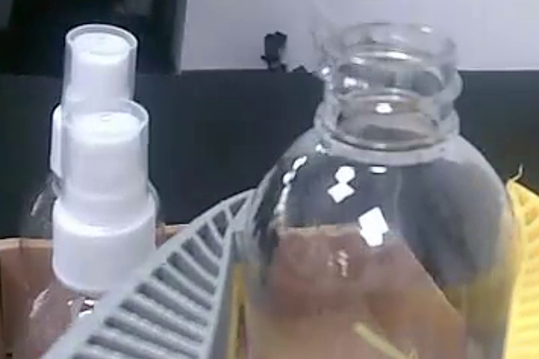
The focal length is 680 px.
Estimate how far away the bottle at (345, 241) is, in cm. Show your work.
Actual size ≈ 4.4 cm
Edges: (238, 241), (517, 241)
Apparent size = 517 - 238 = 279 px
Depth = focal length × actual size / apparent size = 680 × 4.4 / 279 = 10.7 cm
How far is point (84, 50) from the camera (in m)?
0.176
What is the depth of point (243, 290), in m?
0.109
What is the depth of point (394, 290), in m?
0.098
